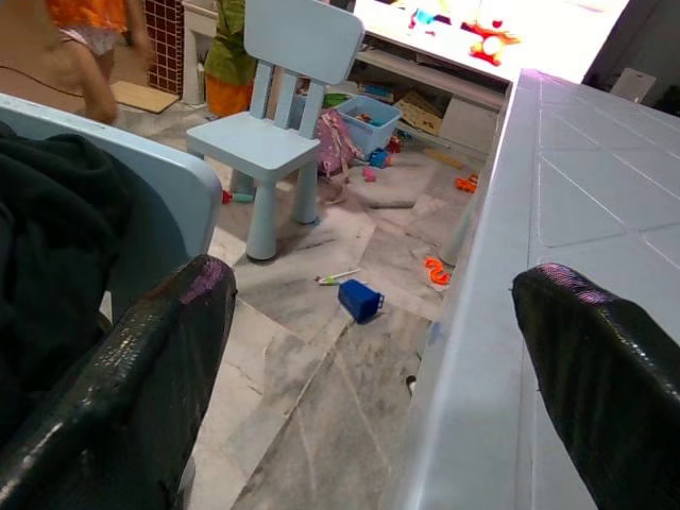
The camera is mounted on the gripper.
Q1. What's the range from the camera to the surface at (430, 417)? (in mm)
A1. ~139 mm

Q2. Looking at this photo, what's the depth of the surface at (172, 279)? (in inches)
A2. ~3.3 in

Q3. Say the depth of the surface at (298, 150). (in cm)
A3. ~119.2 cm

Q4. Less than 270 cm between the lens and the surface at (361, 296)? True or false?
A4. true

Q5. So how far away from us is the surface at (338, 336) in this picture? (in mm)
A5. ~1100 mm

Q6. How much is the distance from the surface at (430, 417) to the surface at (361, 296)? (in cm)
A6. ~98.3 cm

